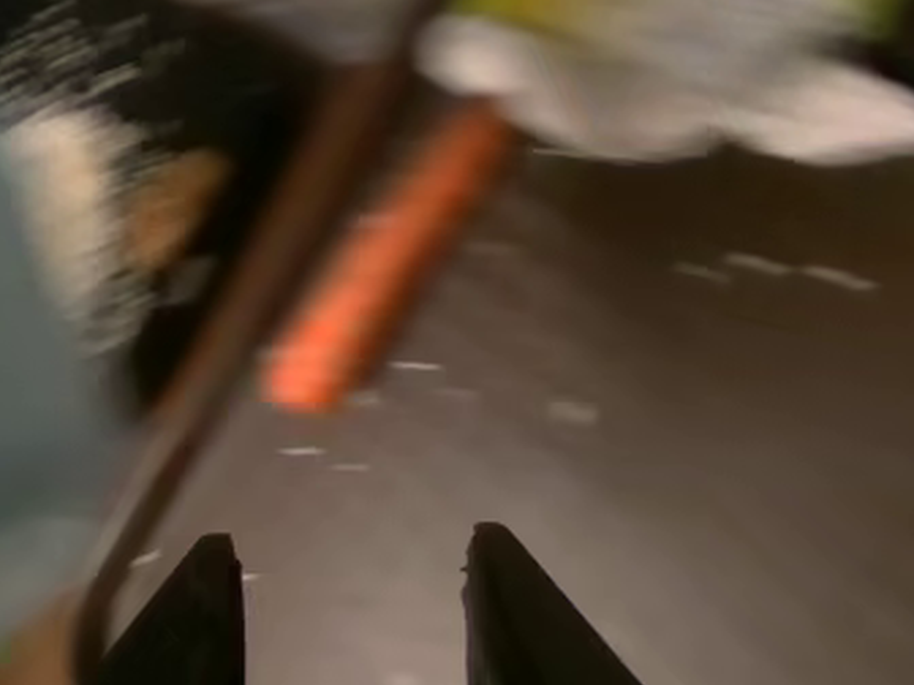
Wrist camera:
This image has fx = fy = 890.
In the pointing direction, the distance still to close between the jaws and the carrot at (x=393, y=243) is 9 inches.
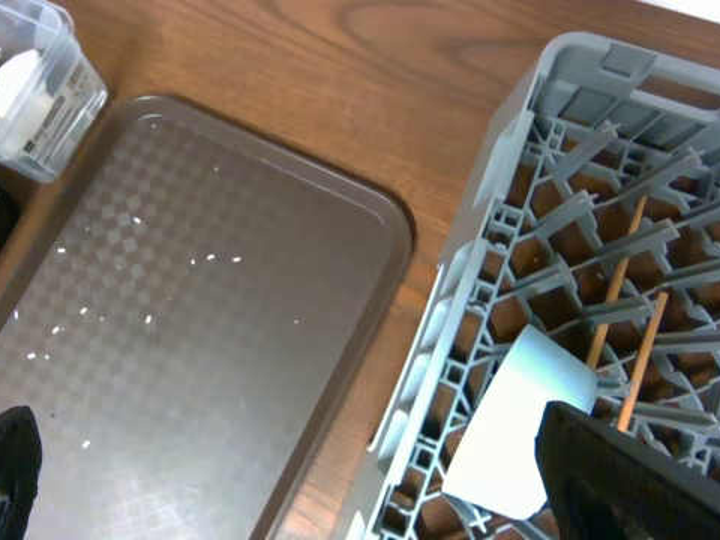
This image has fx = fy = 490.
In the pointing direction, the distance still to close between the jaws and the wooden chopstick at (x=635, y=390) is 8 inches.
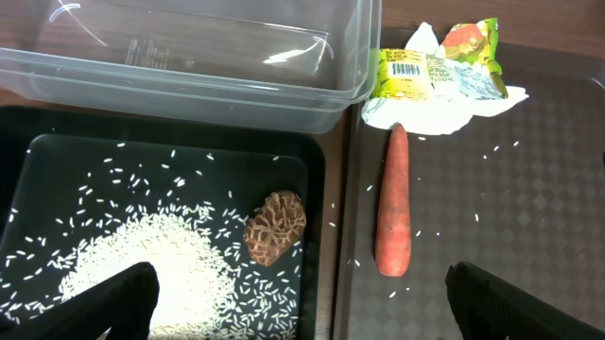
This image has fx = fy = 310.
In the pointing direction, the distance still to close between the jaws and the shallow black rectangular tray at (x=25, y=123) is 7 inches.
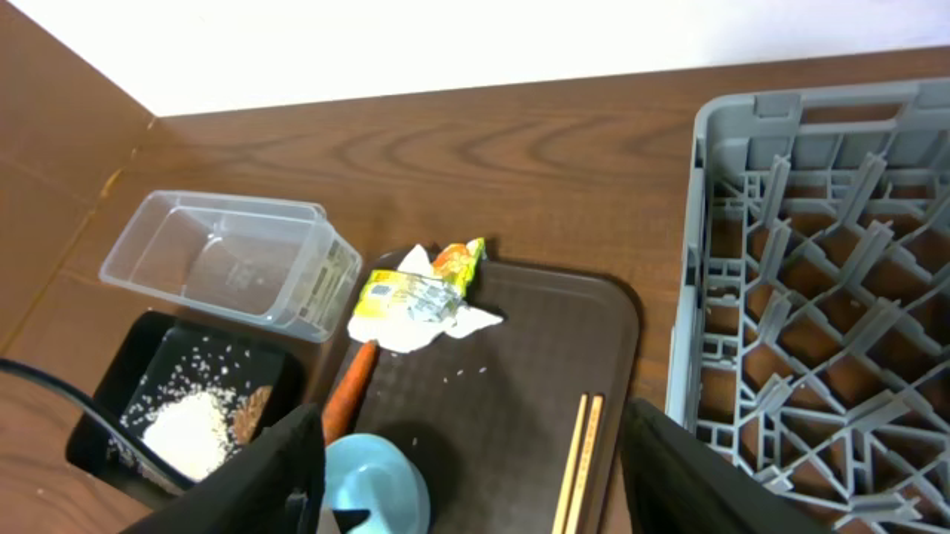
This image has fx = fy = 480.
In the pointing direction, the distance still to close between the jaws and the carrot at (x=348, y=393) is 12 inches.
